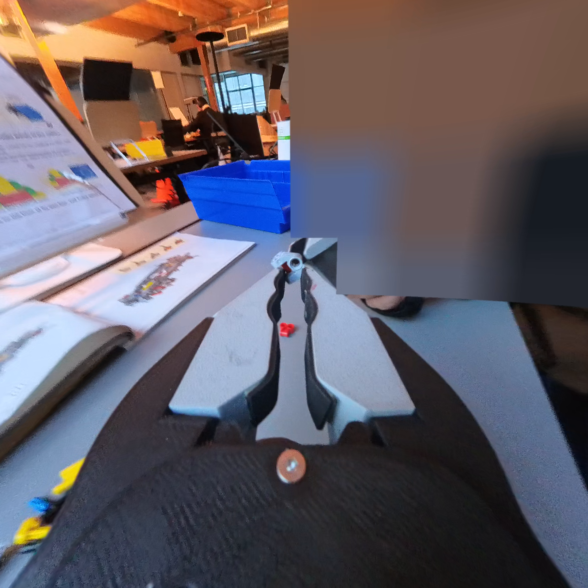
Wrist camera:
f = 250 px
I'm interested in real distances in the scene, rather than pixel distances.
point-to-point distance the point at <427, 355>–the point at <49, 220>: 0.513 metres
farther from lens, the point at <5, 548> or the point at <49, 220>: The point at <49, 220>
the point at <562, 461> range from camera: 0.149 metres
